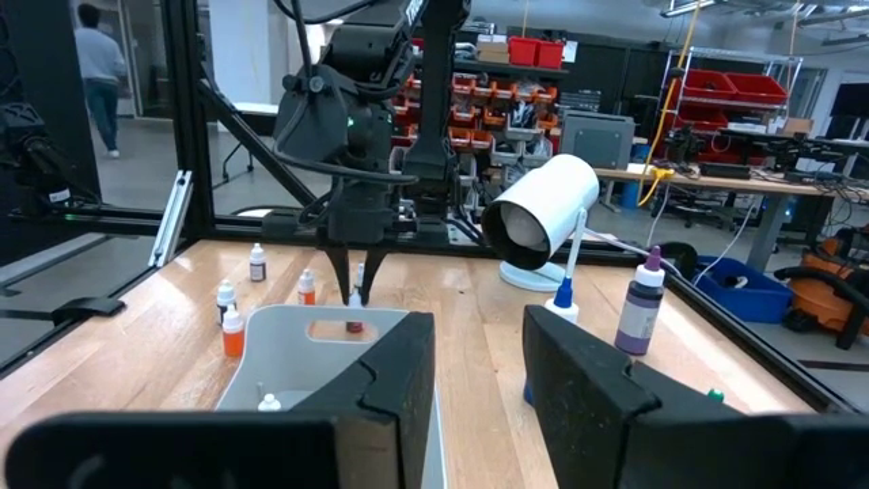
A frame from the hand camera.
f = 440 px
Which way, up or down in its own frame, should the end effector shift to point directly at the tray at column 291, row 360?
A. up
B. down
B
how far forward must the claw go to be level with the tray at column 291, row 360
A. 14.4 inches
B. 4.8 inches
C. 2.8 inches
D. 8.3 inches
D
